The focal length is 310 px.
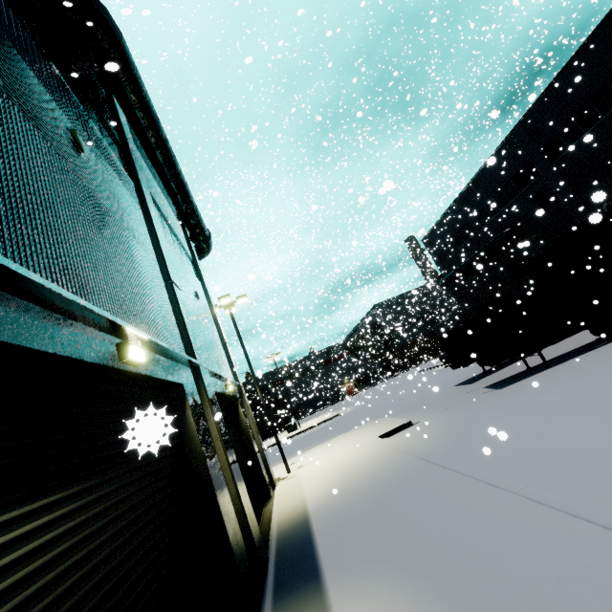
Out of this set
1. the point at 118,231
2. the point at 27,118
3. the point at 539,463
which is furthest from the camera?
the point at 539,463

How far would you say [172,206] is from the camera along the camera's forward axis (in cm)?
1633

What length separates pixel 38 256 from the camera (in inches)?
128

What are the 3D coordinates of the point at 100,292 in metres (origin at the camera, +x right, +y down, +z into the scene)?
(-2.94, -0.20, 4.39)

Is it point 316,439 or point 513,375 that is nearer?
point 513,375

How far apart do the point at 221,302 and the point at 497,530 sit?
1522cm

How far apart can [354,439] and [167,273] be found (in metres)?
13.5

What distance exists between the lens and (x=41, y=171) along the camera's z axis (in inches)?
158

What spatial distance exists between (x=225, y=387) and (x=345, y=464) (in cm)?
591

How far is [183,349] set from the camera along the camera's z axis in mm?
7738

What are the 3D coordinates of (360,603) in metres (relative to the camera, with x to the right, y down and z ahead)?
(0.81, 4.49, 4.61)

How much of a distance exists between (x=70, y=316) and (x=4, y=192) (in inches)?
54.1

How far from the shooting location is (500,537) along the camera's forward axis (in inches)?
185

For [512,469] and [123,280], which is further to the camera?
[512,469]

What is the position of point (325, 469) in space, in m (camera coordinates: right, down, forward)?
(0.85, 7.10, 13.32)

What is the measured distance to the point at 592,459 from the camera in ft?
20.1

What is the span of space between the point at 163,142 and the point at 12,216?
9972 mm

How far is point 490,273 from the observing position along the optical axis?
100ft

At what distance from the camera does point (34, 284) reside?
2.66m

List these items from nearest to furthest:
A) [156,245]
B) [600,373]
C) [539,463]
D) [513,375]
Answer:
1. [539,463]
2. [156,245]
3. [600,373]
4. [513,375]

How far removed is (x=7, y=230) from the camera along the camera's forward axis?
2.92 m

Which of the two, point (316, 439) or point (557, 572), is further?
point (316, 439)

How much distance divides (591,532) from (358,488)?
6.29 m
